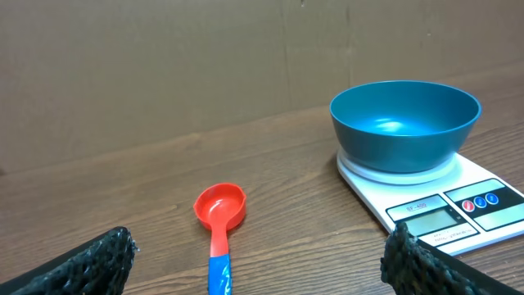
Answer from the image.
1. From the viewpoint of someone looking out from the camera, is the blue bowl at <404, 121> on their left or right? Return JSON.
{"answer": "right"}
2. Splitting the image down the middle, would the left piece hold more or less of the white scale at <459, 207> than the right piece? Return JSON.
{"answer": "less"}
